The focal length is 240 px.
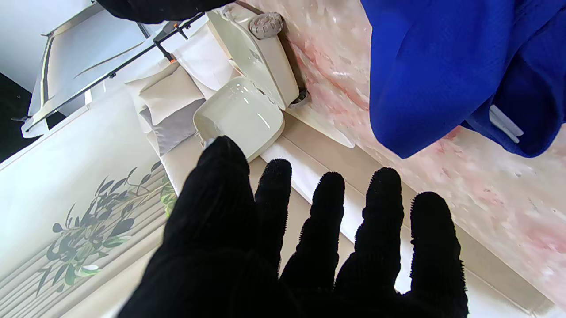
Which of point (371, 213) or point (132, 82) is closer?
point (371, 213)

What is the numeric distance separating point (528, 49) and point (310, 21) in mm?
264

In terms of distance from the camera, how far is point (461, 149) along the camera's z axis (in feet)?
0.87

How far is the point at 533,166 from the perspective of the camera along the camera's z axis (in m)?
0.20

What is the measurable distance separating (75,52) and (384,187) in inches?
130.79

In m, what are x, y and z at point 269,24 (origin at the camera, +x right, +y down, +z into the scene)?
(-0.028, -0.230, 0.401)

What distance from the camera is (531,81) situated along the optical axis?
0.471 ft

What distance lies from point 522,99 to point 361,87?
0.688 ft

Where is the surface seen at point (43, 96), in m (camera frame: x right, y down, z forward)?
(-2.250, -0.613, 2.201)

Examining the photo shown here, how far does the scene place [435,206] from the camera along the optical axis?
0.12m

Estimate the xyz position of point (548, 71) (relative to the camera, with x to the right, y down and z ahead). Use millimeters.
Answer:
(153, -53, 137)

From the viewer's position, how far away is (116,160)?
813 millimetres

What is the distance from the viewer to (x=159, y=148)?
2.198ft

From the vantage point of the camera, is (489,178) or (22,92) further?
(22,92)

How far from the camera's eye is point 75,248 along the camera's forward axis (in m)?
0.69

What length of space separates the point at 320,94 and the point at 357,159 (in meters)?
0.15

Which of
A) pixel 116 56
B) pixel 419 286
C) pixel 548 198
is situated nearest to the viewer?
pixel 419 286

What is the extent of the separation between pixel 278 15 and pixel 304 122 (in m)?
0.24

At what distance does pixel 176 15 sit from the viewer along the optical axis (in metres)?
0.13

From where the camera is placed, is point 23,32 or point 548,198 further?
point 23,32

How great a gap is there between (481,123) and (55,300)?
0.95 metres

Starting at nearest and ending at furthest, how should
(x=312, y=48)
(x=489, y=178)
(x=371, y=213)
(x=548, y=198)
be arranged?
(x=371, y=213)
(x=548, y=198)
(x=489, y=178)
(x=312, y=48)

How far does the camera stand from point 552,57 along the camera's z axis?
133mm
